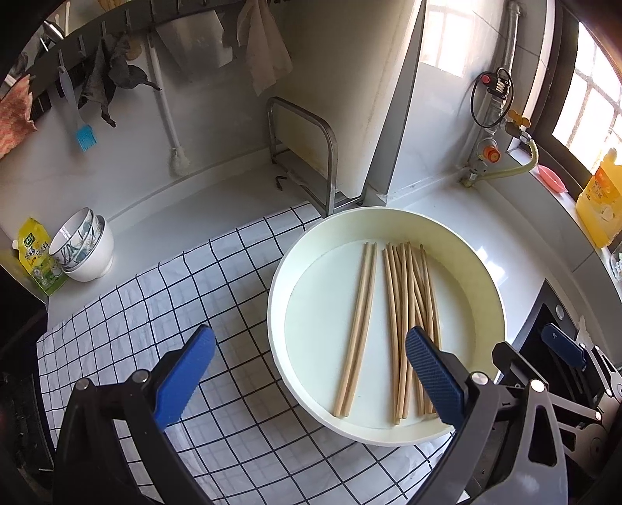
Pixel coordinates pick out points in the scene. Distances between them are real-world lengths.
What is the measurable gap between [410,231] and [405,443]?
27.7 centimetres

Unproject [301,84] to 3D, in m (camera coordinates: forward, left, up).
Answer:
(0.303, 0.015, 0.279)

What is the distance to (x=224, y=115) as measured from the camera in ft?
1.226

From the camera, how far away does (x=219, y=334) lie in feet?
0.965

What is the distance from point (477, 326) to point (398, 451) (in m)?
0.199

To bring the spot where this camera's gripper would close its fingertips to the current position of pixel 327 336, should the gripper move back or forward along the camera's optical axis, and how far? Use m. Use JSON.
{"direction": "forward", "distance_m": 0.141}

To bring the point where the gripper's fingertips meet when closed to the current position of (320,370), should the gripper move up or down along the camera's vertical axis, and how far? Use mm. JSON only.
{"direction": "down", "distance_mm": 90}

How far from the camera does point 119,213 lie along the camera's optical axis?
377 mm

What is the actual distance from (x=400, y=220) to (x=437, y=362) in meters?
0.274

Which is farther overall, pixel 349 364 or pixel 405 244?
pixel 405 244

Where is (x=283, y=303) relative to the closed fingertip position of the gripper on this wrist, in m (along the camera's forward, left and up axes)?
(0.144, 0.032, -0.016)

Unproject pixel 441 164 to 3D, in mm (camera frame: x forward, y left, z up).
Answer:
(415, -273, 200)

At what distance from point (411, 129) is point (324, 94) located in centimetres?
13.5

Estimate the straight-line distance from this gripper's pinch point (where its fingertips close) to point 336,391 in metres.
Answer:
0.154

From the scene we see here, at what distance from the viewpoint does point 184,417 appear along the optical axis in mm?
225

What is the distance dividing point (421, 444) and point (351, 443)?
9.0 cm

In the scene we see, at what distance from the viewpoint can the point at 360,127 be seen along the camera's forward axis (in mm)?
259

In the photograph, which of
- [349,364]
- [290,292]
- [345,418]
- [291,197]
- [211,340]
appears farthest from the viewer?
[291,197]

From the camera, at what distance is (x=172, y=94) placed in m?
0.282

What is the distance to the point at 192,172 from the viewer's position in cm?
42.5

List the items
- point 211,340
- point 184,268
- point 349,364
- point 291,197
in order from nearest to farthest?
point 211,340 < point 349,364 < point 184,268 < point 291,197

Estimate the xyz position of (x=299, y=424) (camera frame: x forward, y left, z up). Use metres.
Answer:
(0.232, 0.012, -0.194)

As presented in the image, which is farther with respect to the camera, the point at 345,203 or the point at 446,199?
the point at 446,199

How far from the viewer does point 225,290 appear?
0.331 meters

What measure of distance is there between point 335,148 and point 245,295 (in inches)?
9.39

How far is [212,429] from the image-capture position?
221 mm

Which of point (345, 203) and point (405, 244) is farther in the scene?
point (345, 203)
